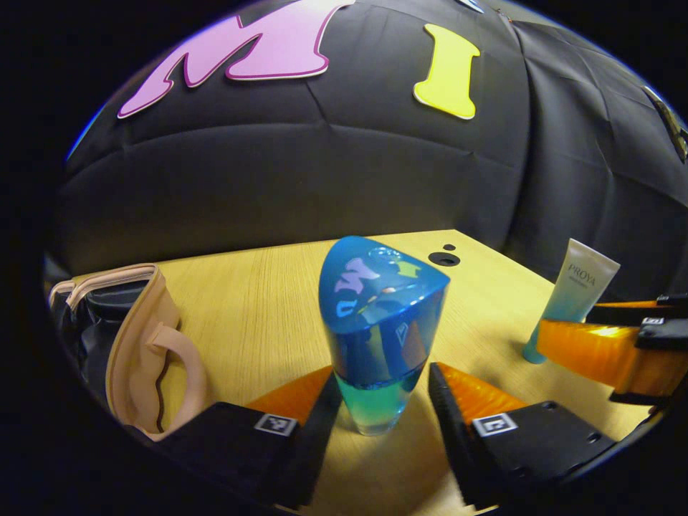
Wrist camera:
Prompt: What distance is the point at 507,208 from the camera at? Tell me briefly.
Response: Somewhere near 20.1 inches.

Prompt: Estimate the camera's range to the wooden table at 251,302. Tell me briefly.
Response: The depth is 10.9 inches.

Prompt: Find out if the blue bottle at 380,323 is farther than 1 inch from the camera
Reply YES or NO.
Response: YES

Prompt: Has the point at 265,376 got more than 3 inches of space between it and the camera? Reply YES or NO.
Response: YES

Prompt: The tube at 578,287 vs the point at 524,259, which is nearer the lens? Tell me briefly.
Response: Going with the tube at 578,287.

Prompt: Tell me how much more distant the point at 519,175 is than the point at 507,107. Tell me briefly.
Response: About 4.9 inches further away.

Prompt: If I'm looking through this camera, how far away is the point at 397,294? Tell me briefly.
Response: About 2.8 inches.

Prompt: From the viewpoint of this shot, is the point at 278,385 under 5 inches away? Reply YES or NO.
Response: NO

